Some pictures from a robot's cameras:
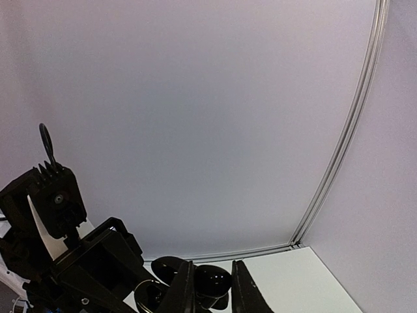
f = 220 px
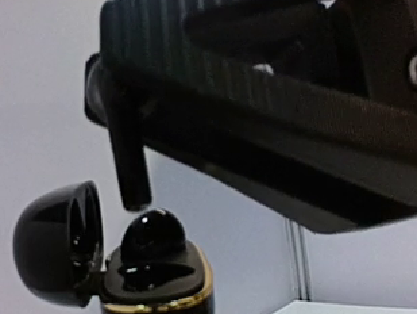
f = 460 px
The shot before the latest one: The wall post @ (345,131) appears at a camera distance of 61 cm.
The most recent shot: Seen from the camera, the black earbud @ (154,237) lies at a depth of 9 cm.
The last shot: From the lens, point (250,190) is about 11 cm away.
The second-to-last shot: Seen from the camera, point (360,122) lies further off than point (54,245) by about 43 cm.
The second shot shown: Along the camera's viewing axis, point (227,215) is 99 cm out.
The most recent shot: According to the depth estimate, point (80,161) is 76 cm from the camera.
